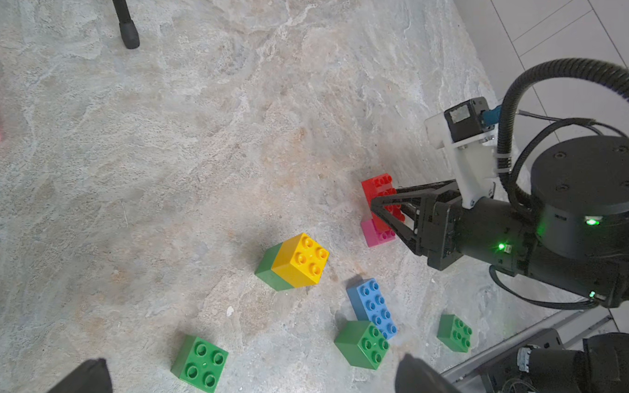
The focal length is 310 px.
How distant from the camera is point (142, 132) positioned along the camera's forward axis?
29.1cm

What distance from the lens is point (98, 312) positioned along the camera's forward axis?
22.7cm

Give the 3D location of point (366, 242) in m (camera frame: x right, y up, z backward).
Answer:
(0.061, -0.056, -0.418)

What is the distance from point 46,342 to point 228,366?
0.496 feet

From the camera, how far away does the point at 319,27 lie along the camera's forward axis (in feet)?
1.65

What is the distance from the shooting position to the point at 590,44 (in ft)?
2.27

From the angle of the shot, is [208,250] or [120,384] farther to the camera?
[208,250]

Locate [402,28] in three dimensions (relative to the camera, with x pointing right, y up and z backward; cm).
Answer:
(16.1, 30.5, -64.3)

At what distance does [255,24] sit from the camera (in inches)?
16.91

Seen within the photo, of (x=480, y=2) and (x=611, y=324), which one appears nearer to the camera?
(x=611, y=324)

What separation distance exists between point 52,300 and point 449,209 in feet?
1.17

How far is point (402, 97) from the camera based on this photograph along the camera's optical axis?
567 millimetres

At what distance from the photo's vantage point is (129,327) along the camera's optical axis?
0.780ft

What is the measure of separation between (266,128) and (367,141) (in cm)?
16.7

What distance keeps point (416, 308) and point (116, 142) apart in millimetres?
405

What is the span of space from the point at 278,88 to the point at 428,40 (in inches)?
16.29

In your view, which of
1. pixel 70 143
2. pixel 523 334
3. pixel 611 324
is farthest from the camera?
pixel 611 324

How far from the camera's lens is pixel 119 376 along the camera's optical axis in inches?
8.83

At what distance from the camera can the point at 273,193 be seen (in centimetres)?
35.9

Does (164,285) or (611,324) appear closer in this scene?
(164,285)

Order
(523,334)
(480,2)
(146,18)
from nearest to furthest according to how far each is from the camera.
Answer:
1. (146,18)
2. (523,334)
3. (480,2)

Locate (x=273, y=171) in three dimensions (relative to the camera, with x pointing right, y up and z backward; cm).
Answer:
(-5.3, 2.8, -36.8)

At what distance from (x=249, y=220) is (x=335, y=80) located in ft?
0.87
